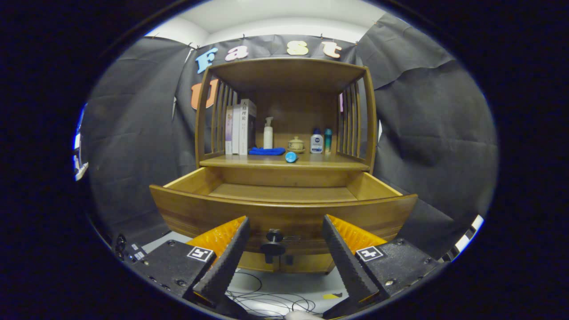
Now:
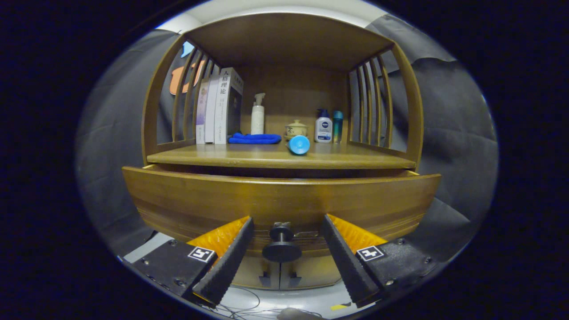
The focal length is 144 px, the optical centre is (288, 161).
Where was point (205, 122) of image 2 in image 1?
[232, 139]
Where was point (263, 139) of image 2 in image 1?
[272, 152]
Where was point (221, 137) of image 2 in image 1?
[244, 150]
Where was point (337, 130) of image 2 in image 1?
[327, 143]
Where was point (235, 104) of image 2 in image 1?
[252, 125]
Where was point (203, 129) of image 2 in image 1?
[230, 144]
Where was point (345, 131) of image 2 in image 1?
[334, 144]
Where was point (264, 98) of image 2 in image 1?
[272, 120]
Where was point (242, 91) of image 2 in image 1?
[256, 114]
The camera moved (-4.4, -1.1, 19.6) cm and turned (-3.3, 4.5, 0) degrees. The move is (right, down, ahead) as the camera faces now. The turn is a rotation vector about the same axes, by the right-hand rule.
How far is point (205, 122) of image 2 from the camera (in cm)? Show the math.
In image 1: (232, 139)
Lens distortion: too large to triangulate
Depth ≈ 35.0 cm
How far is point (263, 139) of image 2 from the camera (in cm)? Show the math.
In image 1: (272, 152)
Lens distortion: small
With the camera's turn undone = (272, 152) rotated by (3.3, -4.5, 0) degrees = (260, 143)
Disparity in y = 143 - 139 = 4 px, too small to triangulate
Depth ≈ 38.3 cm
